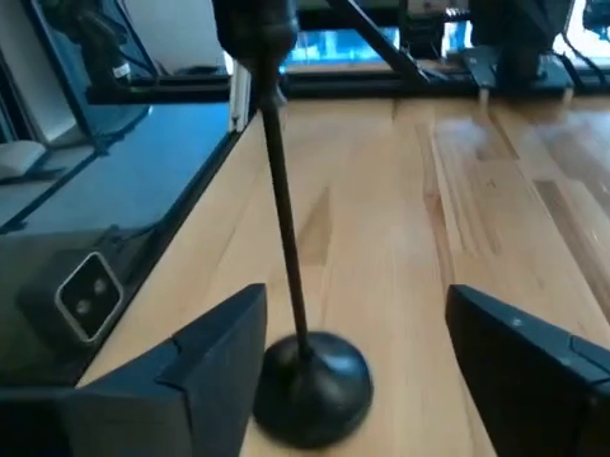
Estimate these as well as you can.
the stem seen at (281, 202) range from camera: 0.154 m
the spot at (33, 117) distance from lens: 2.476 m
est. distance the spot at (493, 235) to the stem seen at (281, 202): 0.228 m
